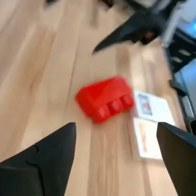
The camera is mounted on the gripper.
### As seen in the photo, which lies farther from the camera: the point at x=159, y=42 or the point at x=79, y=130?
the point at x=159, y=42

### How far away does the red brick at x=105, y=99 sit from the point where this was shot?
10.5 inches

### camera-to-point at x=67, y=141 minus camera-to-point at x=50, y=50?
-8.9 inches

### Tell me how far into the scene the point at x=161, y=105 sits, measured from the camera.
13.8 inches

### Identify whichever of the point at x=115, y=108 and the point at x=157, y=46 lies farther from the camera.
the point at x=157, y=46

